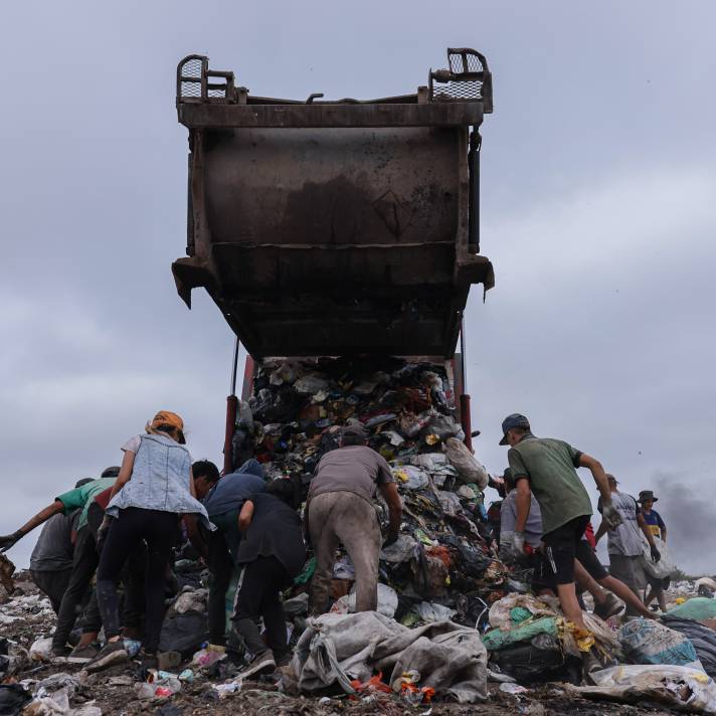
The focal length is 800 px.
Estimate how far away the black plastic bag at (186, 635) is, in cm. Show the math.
Opposite edges: (160, 635), (207, 635)
Actual size ≈ 26.9 cm
Apparent size = 207 - 160 = 47 px
Distance = focal length * actual size / apparent size = 800 * 26.9 / 47 = 457.9 cm
